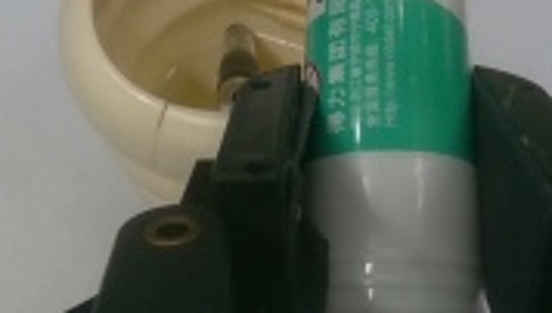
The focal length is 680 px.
Give a pixel on a glue stick, and its distance along the optical axis in centimetres.
(392, 29), 9.5cm
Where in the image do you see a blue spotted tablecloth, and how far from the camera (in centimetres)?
can't see any blue spotted tablecloth
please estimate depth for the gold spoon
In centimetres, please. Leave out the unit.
no gold spoon in this image
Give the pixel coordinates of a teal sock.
no teal sock in this image
